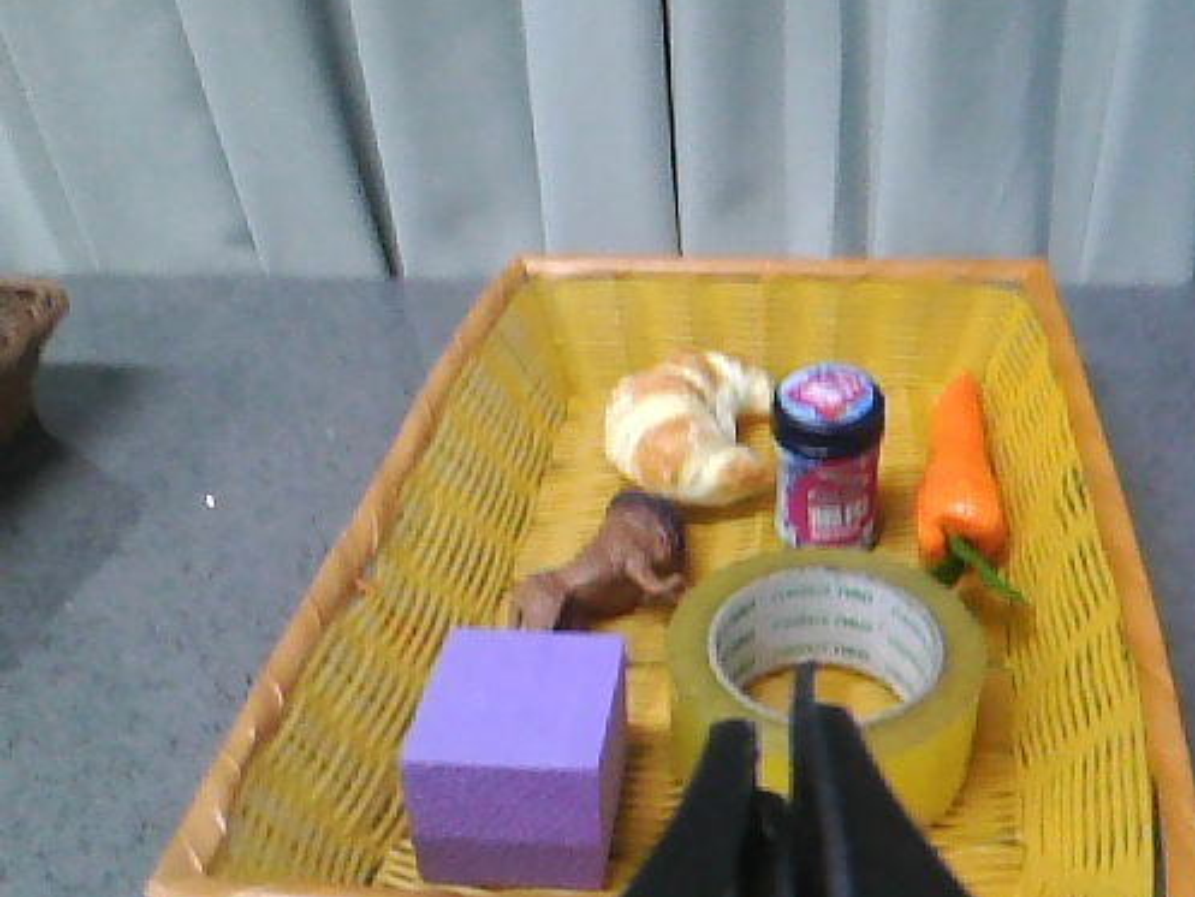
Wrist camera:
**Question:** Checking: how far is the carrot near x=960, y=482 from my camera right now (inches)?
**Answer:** 20.0

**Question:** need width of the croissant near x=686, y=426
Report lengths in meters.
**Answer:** 0.067

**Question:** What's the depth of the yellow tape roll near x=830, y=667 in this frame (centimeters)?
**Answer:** 47.0

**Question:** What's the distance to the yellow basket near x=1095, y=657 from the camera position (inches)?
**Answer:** 16.4

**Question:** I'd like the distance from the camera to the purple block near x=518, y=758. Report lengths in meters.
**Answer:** 0.355

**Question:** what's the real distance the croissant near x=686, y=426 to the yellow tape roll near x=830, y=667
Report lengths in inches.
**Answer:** 5.3

